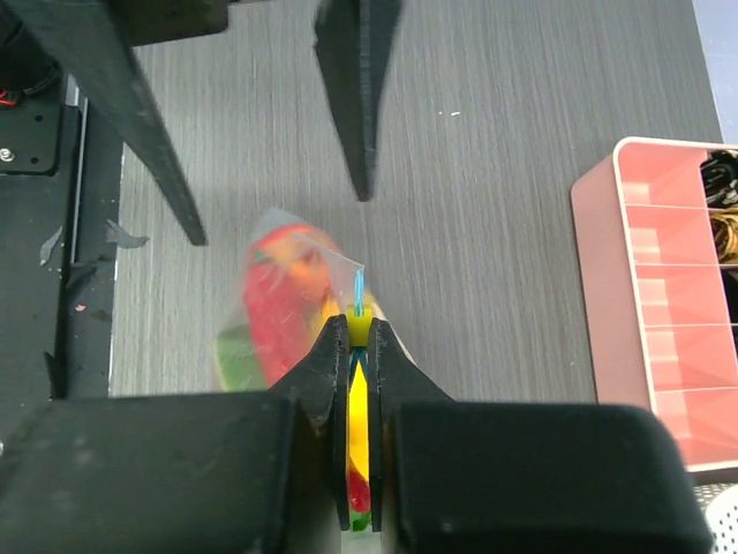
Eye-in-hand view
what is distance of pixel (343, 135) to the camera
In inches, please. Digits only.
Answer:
7.1
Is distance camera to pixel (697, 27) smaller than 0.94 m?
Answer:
yes
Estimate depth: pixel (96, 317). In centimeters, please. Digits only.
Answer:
39.0
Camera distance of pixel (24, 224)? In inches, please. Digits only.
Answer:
15.0
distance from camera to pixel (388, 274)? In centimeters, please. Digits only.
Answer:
44.1
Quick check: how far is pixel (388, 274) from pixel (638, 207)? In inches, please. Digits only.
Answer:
11.1
